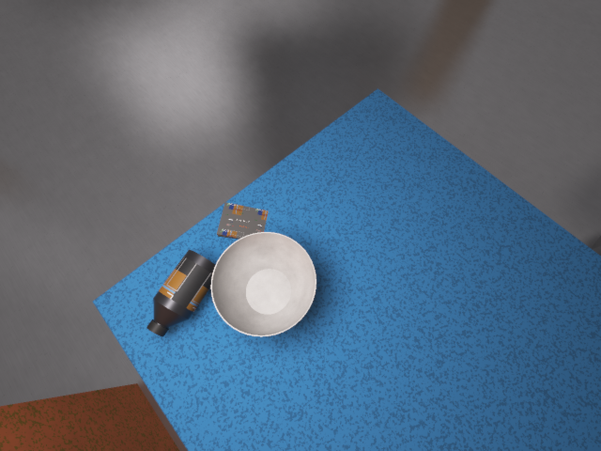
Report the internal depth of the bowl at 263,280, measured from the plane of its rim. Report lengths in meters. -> 0.08 m
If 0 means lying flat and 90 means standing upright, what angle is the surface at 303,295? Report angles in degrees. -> 61°
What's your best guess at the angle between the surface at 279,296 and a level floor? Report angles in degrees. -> 0°
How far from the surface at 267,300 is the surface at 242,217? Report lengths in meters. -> 0.16 m
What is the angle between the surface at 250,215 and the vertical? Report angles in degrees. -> 81°
